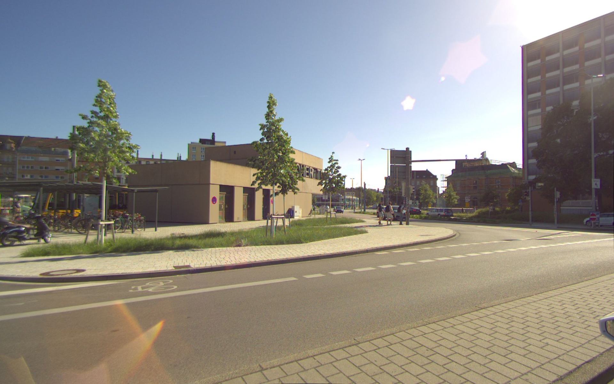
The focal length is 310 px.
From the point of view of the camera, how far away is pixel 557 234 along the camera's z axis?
1520 centimetres

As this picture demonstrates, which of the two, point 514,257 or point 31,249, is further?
point 31,249

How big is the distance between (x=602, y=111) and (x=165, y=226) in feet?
174

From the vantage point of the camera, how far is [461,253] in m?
9.27

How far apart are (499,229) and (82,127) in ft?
69.2

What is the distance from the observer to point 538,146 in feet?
152

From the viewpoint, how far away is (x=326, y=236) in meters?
13.8

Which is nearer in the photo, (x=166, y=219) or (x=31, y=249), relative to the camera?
(x=31, y=249)

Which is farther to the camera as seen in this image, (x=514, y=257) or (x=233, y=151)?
(x=233, y=151)

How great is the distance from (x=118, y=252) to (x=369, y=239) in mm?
8630

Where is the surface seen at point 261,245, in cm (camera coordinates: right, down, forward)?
(-165, 171, 1091)

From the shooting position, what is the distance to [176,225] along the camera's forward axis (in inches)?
812

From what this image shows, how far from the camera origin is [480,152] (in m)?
28.7

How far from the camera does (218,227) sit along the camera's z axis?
20254mm

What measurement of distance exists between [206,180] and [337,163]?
1077 cm

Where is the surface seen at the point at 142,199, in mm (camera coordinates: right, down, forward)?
(-13778, 389, 25997)

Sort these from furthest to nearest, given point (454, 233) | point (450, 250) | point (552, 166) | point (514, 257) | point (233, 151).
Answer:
1. point (552, 166)
2. point (233, 151)
3. point (454, 233)
4. point (450, 250)
5. point (514, 257)

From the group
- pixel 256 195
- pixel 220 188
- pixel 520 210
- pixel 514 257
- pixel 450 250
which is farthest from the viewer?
pixel 520 210

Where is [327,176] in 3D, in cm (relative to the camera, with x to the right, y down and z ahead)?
(154, -148, 2657)

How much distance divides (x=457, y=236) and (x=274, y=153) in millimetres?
9258

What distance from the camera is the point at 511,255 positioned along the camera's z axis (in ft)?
29.2

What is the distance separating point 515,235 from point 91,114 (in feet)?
60.4

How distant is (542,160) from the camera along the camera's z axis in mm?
48402
